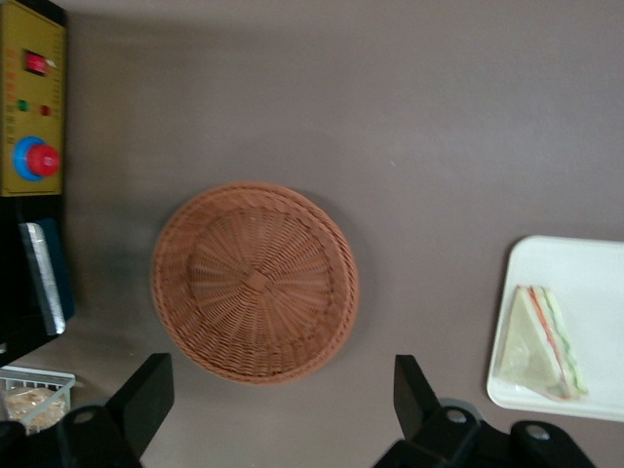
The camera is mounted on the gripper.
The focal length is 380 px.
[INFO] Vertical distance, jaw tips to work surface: 0.392 metres
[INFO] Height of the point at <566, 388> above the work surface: 0.029 metres
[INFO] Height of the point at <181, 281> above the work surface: 0.018 metres
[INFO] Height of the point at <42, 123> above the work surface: 0.055 metres
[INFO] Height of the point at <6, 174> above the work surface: 0.114 metres
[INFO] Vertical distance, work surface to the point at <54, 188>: 0.034 metres
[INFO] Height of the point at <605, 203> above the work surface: 0.000 metres
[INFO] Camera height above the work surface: 0.541 metres
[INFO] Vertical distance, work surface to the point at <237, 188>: 0.049 metres
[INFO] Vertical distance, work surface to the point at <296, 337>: 0.019 metres
